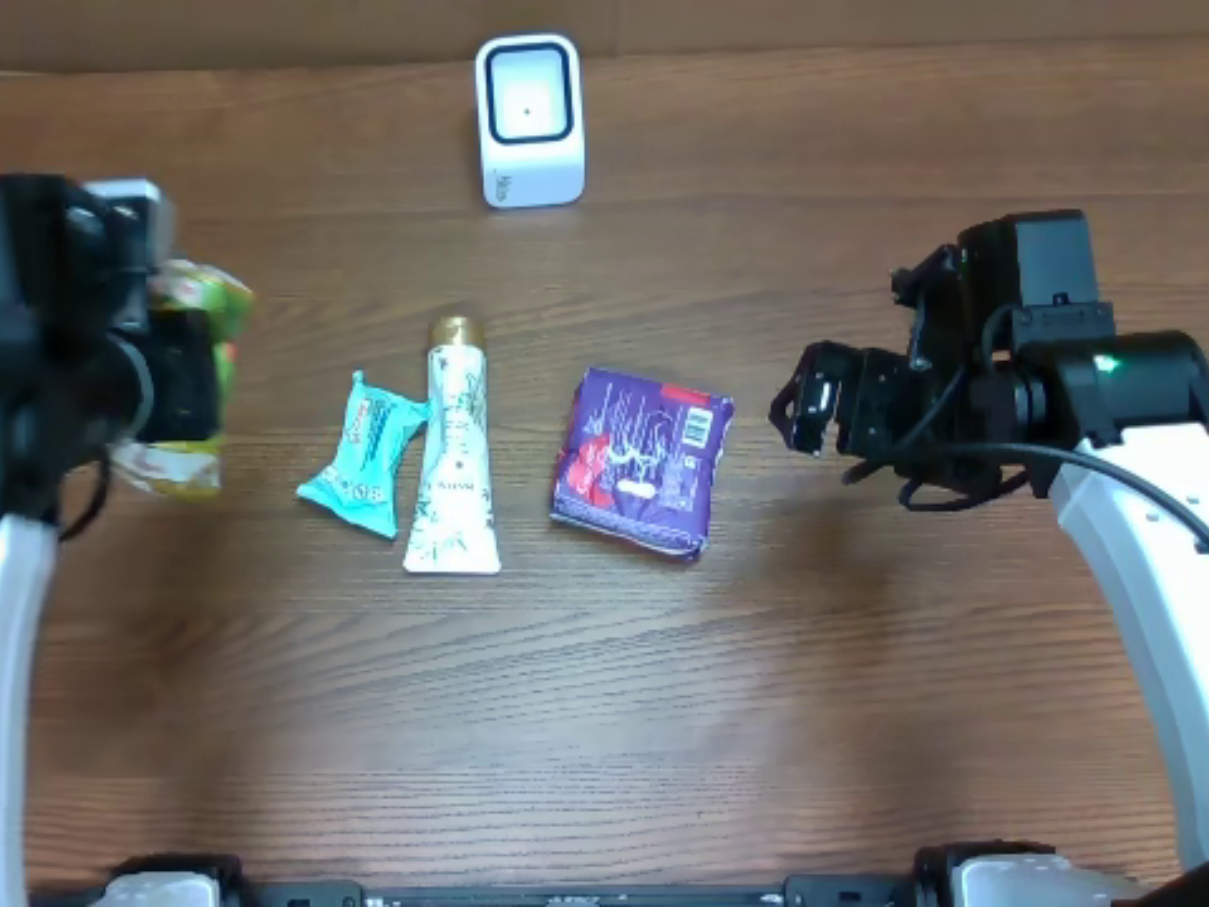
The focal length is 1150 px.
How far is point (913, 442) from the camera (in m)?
0.658
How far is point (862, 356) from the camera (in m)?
0.673
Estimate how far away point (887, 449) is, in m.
0.675
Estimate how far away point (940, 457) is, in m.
0.647
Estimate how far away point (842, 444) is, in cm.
67.4
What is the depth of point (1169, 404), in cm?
49.4
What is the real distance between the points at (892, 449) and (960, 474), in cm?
4.9
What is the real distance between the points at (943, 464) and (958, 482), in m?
0.039
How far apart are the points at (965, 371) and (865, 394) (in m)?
0.060
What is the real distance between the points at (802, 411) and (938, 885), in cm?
29.8
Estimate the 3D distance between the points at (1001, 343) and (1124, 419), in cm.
11.2
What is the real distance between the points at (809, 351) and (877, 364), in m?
0.040
